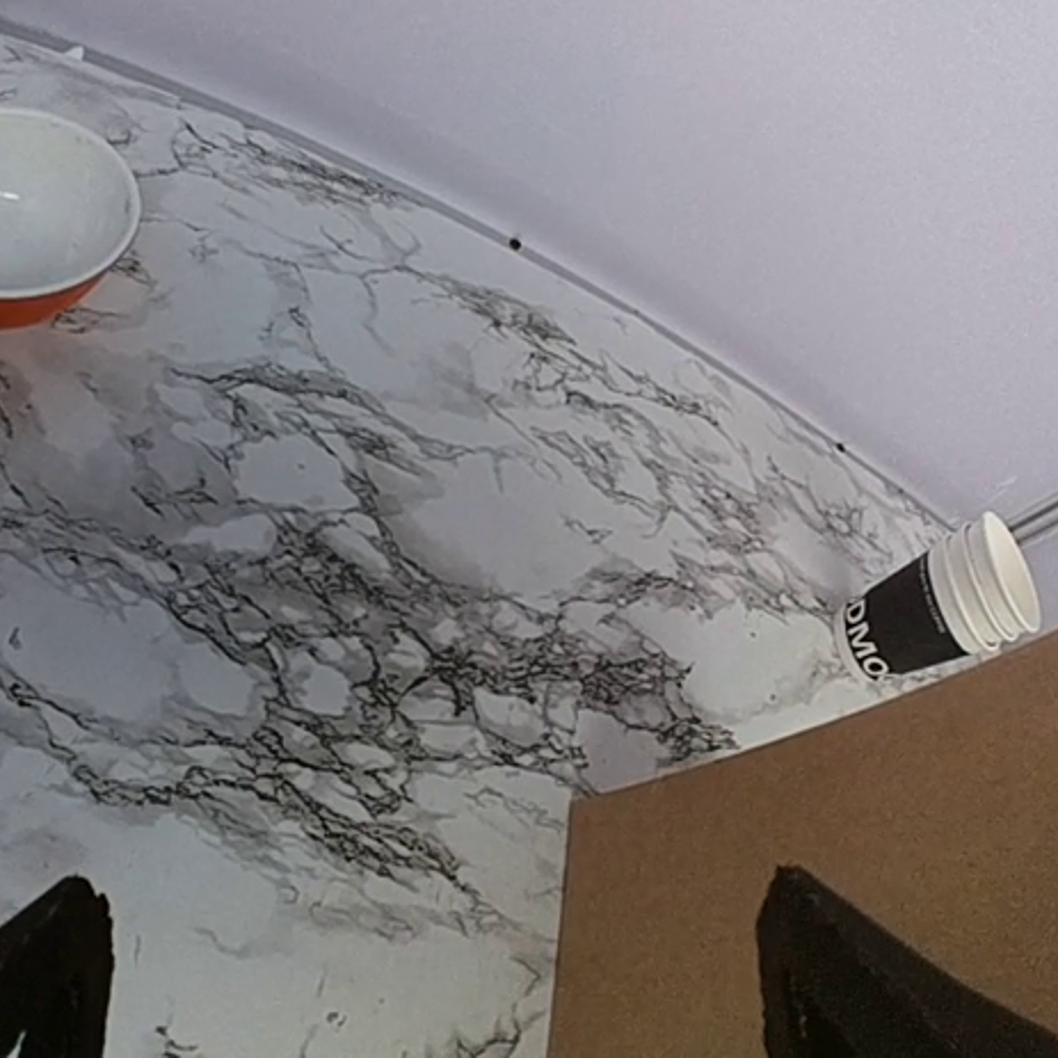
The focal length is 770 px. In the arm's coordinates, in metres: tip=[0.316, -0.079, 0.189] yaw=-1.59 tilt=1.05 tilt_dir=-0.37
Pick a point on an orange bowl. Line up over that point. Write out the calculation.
Orange bowl: pixel (3, 211)
Spot straight below the gripper: (162, 913)
Offset right in the image: about -0.127 m
Offset up in the image: about 0.270 m
Image right, in the arm's axes = (cos(yaw), sin(yaw)) = (cos(-1.59), sin(-1.59)) = (-0.019, -1.000)
Image up, in the arm's axes = (-sin(yaw), cos(yaw)) = (1.000, -0.019)
Move = offset right * image right + offset up * image up = -0.127 * (-0.019, -1.000) + 0.270 * (1.000, -0.019) = (0.272, 0.122) m
Goal = tip + move = (0.316, -0.079) + (0.272, 0.122) = (0.588, 0.043) m
Length of the move = sqrt(0.272^2 + 0.122^2) = 0.298 m
Already lined up (within 0.02 m)? 0.298 >= 0.02, so no
